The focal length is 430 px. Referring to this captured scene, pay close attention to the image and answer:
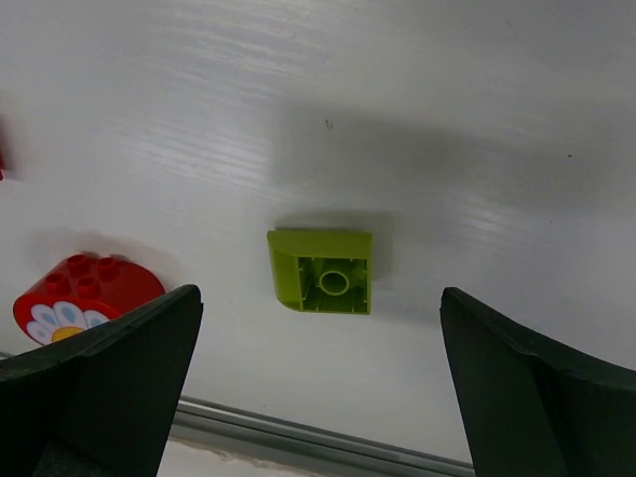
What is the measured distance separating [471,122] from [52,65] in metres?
0.168

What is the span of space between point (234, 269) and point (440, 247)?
10.0 cm

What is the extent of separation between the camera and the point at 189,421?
0.291 metres

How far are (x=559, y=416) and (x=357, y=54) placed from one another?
13.1 cm

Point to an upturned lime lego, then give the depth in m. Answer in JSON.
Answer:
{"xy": [324, 271], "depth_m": 0.180}

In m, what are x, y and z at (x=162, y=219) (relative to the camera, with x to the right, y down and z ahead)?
(-0.074, -0.009, 0.205)

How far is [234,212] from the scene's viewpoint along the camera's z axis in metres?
0.196

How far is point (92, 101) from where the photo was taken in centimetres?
17.9

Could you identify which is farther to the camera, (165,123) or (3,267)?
(3,267)

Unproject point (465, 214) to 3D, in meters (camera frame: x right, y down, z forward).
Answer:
(0.063, -0.010, 0.179)

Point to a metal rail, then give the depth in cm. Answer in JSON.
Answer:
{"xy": [305, 444], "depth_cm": 28.3}

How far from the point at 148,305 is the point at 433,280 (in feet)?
0.423

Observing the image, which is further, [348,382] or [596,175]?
[348,382]

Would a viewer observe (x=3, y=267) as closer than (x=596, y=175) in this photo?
No

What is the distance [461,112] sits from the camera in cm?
15.8

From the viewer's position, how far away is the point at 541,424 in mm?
74

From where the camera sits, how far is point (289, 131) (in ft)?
0.565

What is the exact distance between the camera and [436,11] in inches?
5.58

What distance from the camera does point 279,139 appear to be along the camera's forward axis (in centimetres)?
17.5
